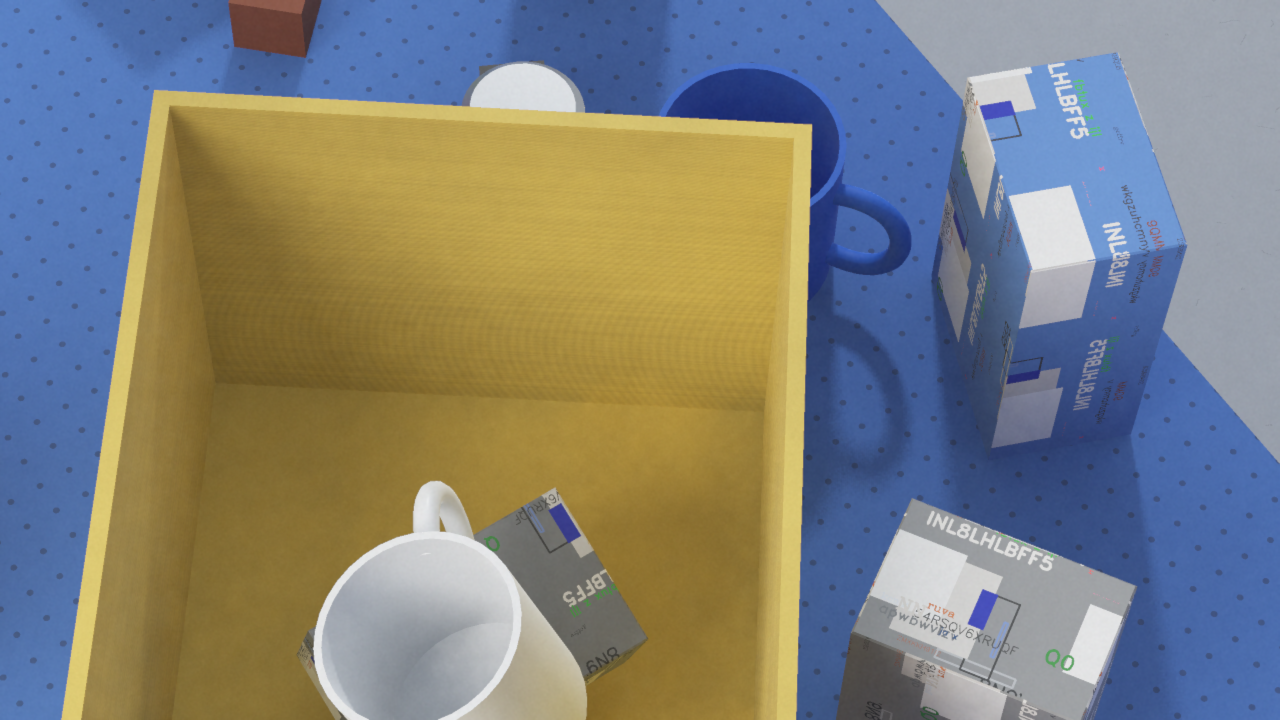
Input: What distance is the box at pixel (1055, 254) from the camera at in centimetres? Just the number.
Output: 139
Input: Does the gap between the lens and the surface at (150, 375) exceed 260 centimeters? (yes/no)
Output: no
Input: If I'm looking through this camera, how far away is the surface at (644, 177) in centimetres? Just the number.
Output: 137
